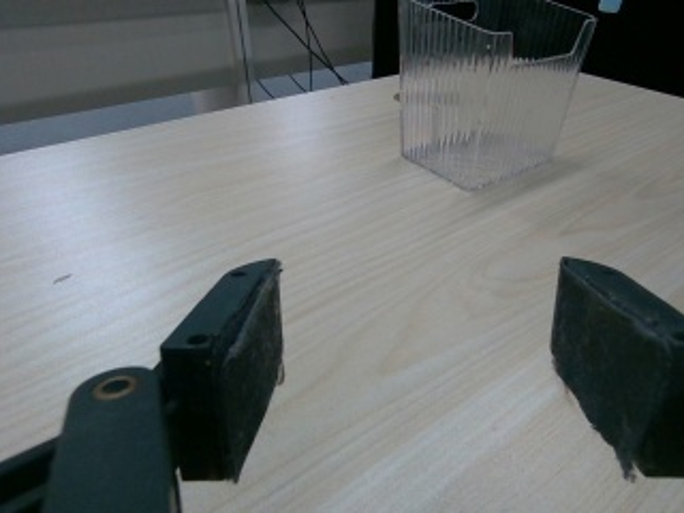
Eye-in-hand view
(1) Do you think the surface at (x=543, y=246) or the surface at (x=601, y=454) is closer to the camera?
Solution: the surface at (x=601, y=454)
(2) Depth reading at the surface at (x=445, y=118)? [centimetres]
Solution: about 31.2 cm
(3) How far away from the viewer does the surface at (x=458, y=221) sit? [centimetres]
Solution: about 29.3 cm
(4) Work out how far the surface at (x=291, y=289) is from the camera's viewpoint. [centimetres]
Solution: about 24.4 cm
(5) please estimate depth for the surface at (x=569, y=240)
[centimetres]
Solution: about 27.4 cm
